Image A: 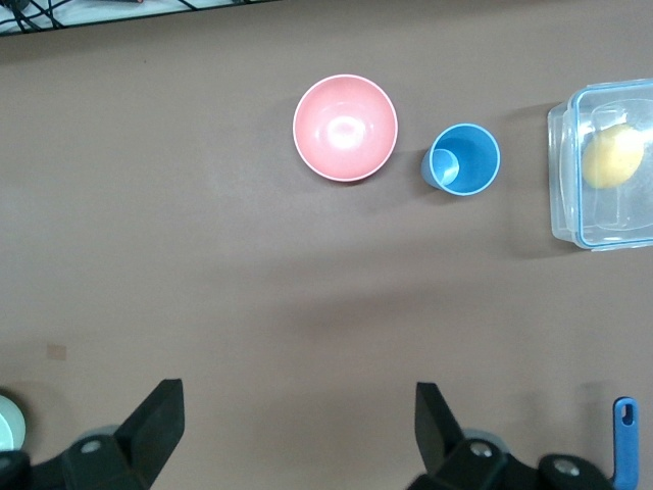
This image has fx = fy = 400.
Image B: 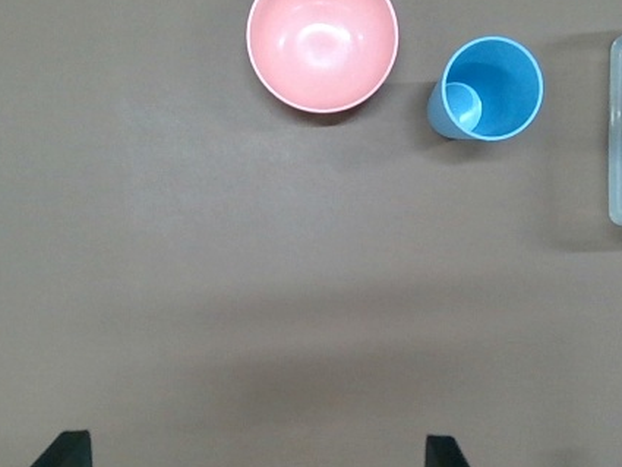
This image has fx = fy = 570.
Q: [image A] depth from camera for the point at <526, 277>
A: Approx. 0.583 m
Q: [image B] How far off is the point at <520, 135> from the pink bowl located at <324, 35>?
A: Approx. 0.219 m
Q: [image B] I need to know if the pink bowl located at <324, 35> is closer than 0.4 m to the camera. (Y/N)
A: N
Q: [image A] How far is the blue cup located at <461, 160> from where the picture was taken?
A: Approx. 0.547 m
